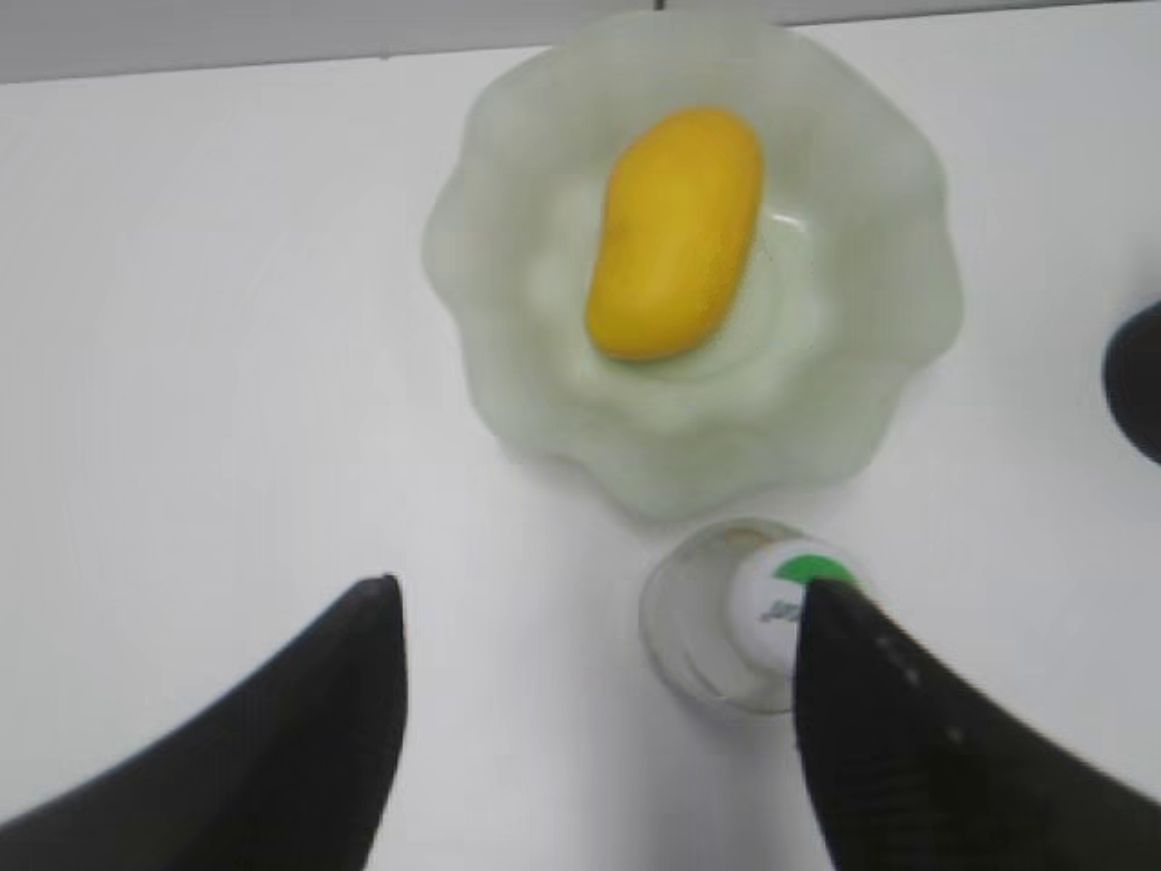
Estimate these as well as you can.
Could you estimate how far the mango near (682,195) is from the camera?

349 mm

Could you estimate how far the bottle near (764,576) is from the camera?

203 mm

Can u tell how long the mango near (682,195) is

105 mm

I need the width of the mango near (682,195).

59 mm

